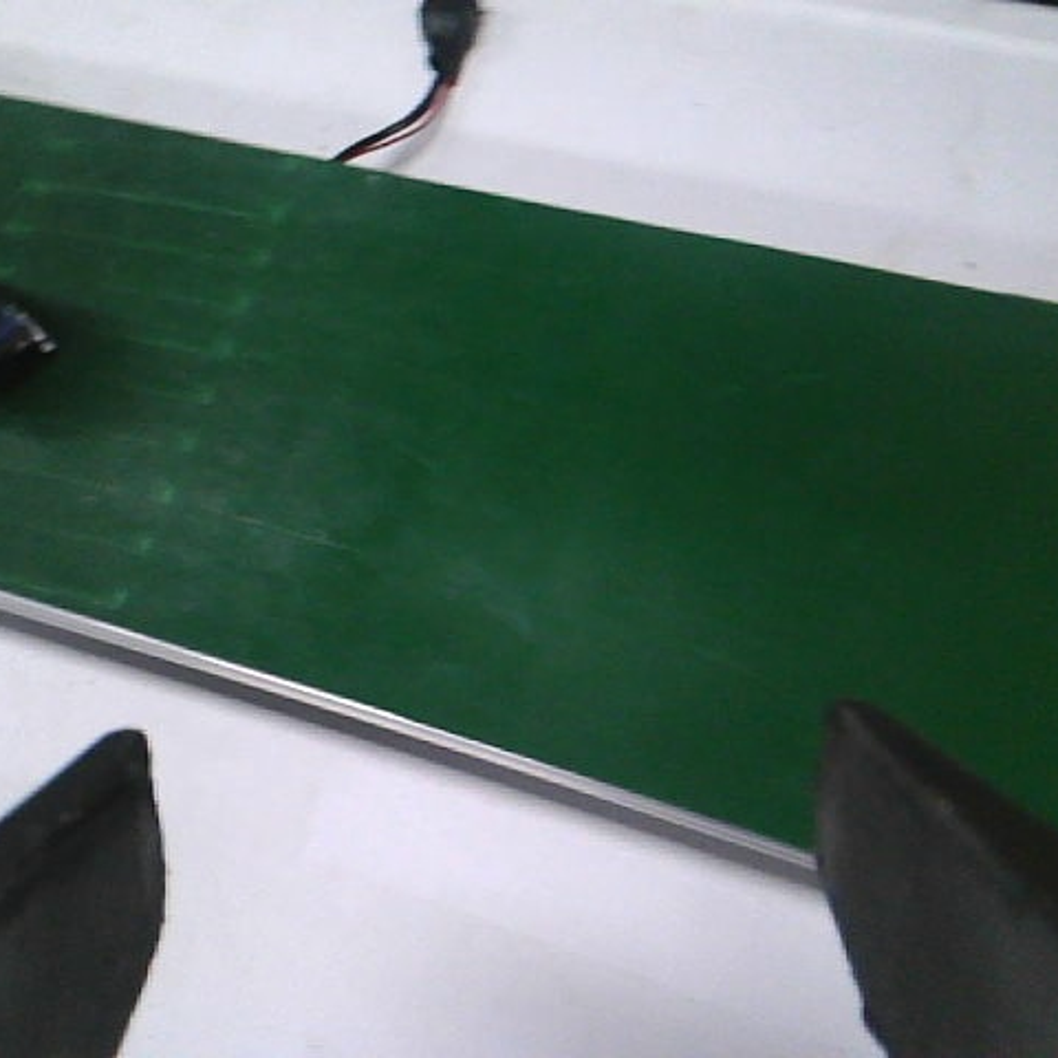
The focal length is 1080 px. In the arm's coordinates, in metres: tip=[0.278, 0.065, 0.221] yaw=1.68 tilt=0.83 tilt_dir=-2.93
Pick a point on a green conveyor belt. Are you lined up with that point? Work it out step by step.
Green conveyor belt: pixel (587, 494)
Going straight down, the gripper lands at: (578, 947)
Offset right in the image ≈ 0.012 m
Offset up in the image ≈ 0.097 m
Image right, in the arm's axes = (cos(yaw), sin(yaw)) = (cos(1.68), sin(1.68)) = (-0.109, 0.994)
Image up, in the arm's axes = (-sin(yaw), cos(yaw)) = (-0.994, -0.109)
Move = offset right × image right + offset up × image up = 0.012 × (-0.109, 0.994) + 0.097 × (-0.994, -0.109) = (-0.098, 0.001) m
Target = tip + move = (0.278, 0.065) + (-0.098, 0.001) = (0.180, 0.066) m
Distance to move = √((-0.098)² + 0.001²) = 0.098 m
Lined up (within 0.02 m)? 0.098 ≥ 0.02, so no
